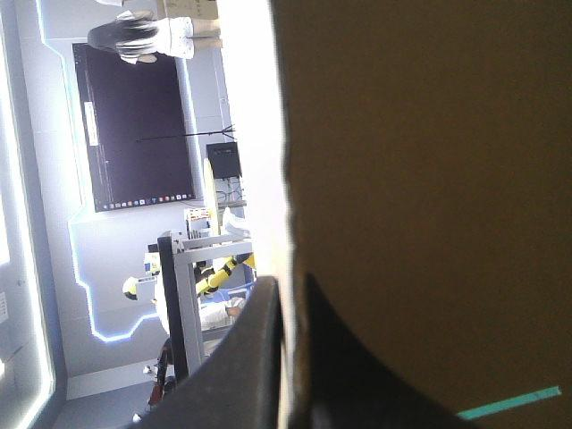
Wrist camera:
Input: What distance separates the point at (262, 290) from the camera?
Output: 10.6 cm
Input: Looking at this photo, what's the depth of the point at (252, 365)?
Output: 7.6 cm
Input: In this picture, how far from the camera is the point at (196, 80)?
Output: 516.9 cm
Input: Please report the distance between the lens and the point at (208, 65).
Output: 520.6 cm
